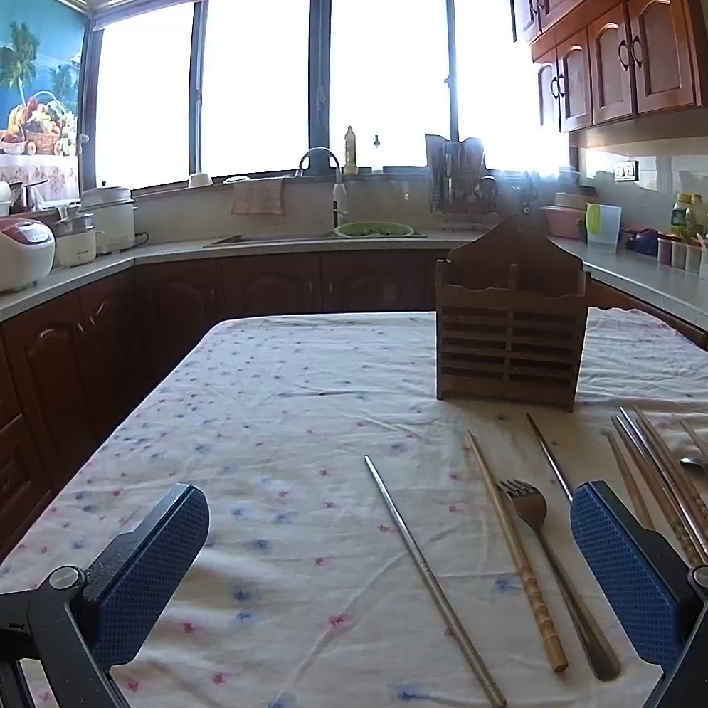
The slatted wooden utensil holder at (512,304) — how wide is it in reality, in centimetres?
My estimate is 14 cm.
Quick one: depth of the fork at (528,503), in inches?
I'd say 11 in.
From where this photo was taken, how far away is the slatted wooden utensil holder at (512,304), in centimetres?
That's 39 cm.
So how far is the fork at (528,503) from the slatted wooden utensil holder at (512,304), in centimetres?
I'd say 19 cm.
